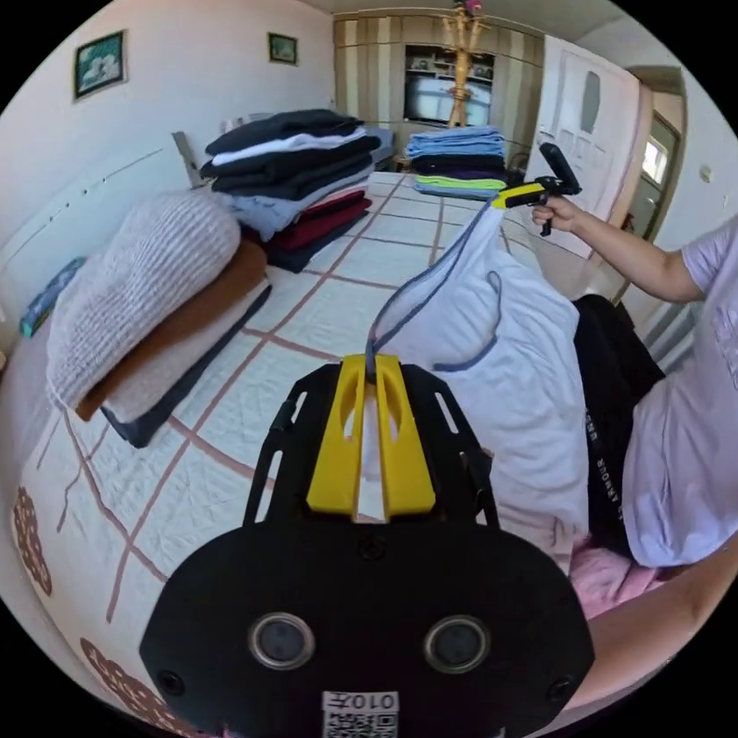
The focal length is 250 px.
[request] Distance of the spot at (249, 330) from camera < 170 millimeters?
[reply] Nope.
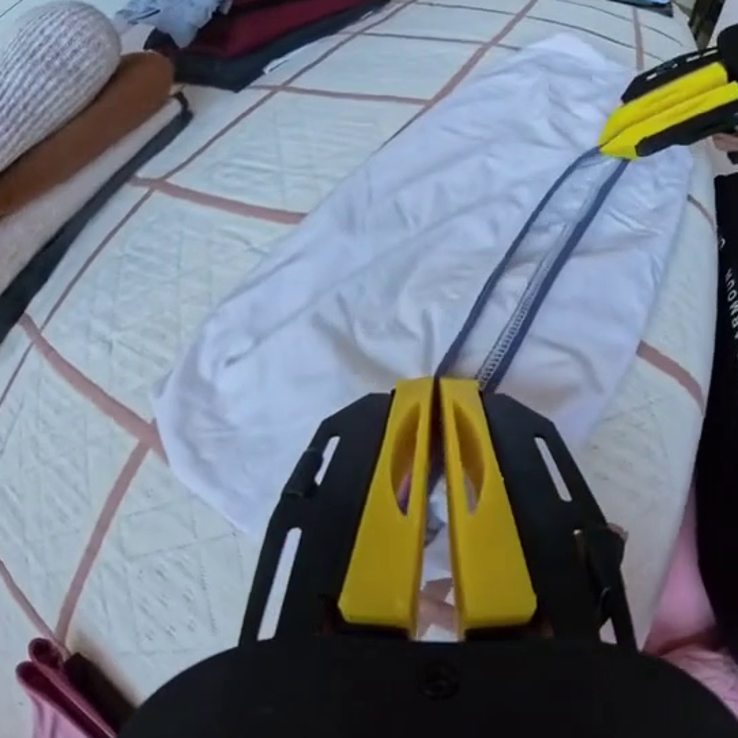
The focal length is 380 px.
[request] Distance of the spot at (232, 508) from camera < 500 millimeters?
[reply] Yep.
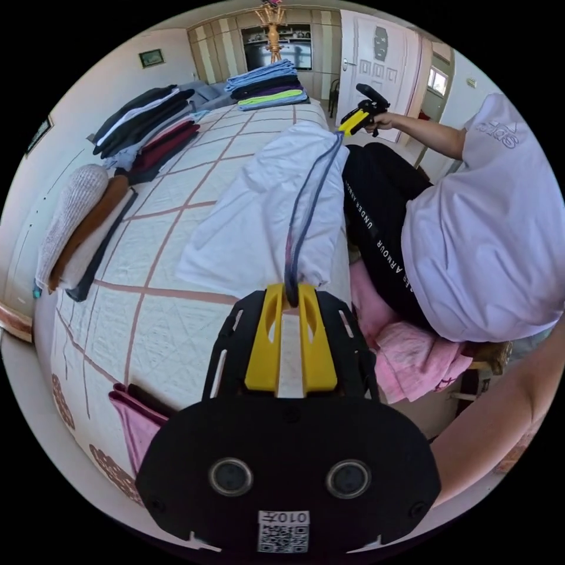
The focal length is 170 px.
[request] Distance of the spot at (409, 355) from camera < 200 millimeters?
[reply] Nope.
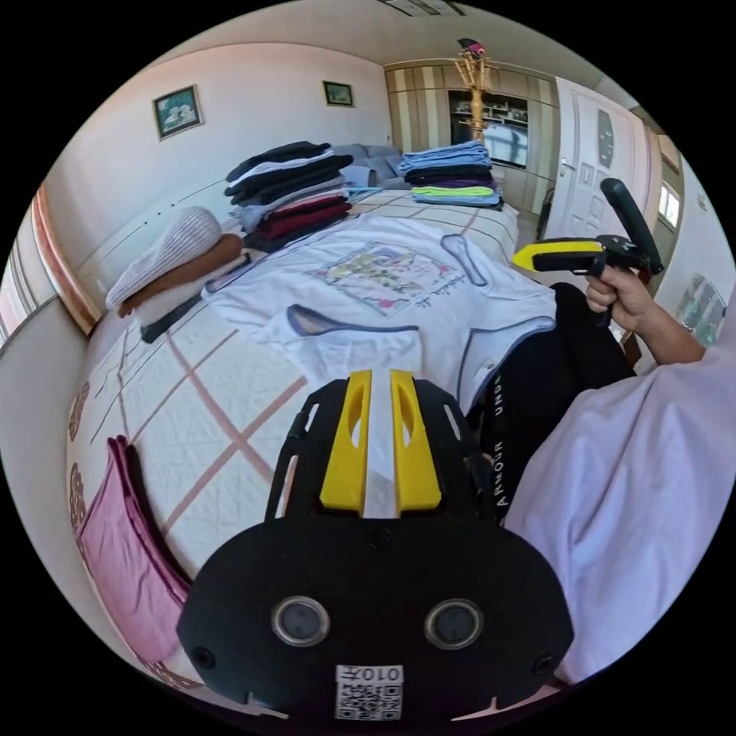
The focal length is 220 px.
[request] Distance of the spot at (550, 366) from camera < 400 millimeters?
[reply] Yep.
